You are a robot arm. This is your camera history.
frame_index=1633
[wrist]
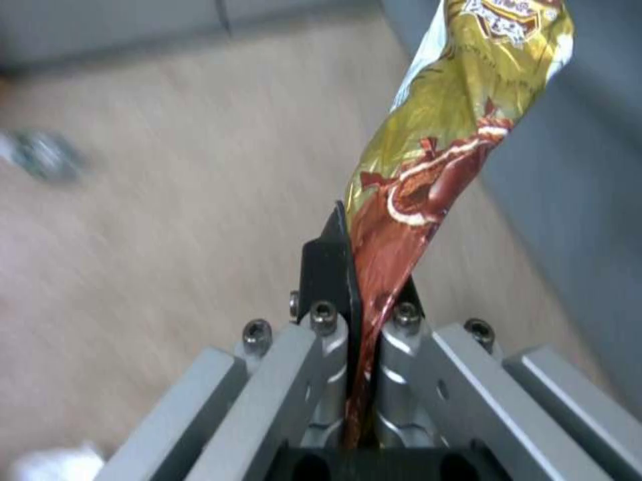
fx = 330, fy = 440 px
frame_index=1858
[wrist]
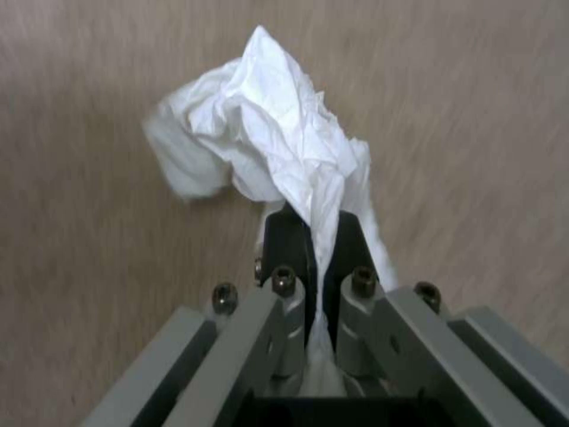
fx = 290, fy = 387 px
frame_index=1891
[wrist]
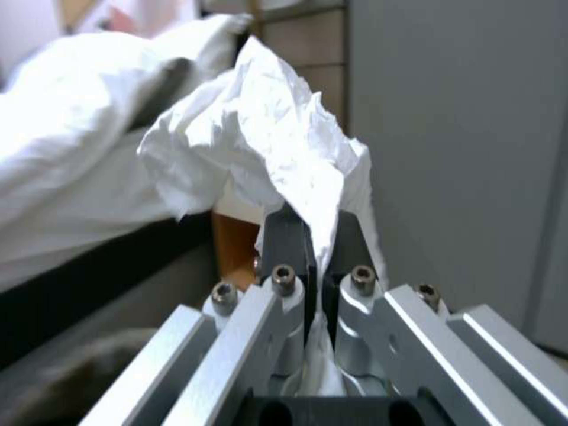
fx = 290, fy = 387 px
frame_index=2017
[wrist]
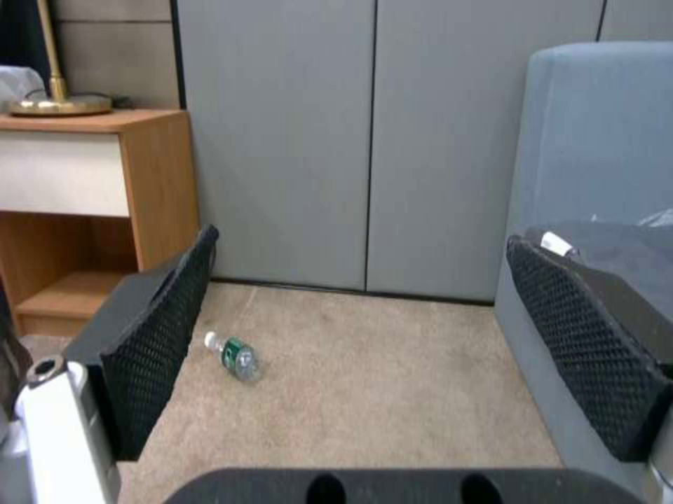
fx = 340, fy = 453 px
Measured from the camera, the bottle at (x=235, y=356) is 751mm away.
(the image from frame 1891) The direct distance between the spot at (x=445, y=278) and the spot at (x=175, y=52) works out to 1033mm.
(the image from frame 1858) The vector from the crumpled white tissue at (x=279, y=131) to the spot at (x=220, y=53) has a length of 123mm.
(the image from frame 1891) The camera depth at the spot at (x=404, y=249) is 949mm.
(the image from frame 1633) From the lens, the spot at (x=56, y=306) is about 377mm away.
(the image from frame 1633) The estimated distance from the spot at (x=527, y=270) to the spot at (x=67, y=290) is 526mm.
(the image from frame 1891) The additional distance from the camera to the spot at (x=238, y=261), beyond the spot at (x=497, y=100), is 384mm.
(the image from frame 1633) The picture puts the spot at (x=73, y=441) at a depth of 289mm.
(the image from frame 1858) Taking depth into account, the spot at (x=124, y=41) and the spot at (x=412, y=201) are 221mm apart.
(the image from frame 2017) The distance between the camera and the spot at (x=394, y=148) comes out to 947mm.
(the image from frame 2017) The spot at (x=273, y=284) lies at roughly 1114mm from the camera.
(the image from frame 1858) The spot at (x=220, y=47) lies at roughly 224mm from the camera.
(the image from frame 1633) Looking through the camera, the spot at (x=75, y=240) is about 438mm away.
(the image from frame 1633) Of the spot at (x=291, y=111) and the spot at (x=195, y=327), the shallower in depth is the spot at (x=195, y=327).
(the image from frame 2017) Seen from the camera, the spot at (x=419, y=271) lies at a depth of 1039mm.
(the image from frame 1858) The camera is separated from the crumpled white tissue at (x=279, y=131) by 130mm.
